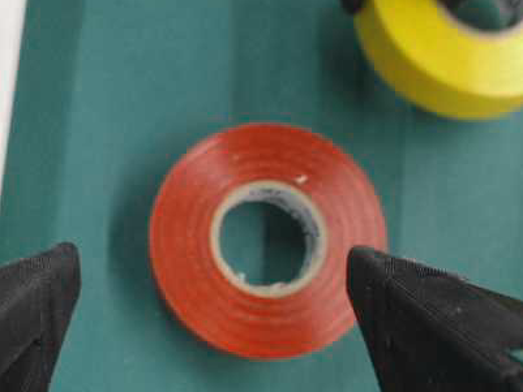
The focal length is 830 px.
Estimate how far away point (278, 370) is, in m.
0.265
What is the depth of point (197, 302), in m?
0.248
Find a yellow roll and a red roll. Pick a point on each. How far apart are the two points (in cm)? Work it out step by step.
Yellow roll: at (461, 70), depth ≈ 25.1 cm
Red roll: at (283, 166), depth ≈ 25.9 cm
Gap across the image ≈ 6.0 cm
Depth gap = 25.9 - 25.1 = 0.8 cm
Straight-line distance = sqrt(gap across the image^2 + depth gap^2) = sqrt(6.0^2 + 0.8^2) = 6.1 cm
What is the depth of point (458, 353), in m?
0.109
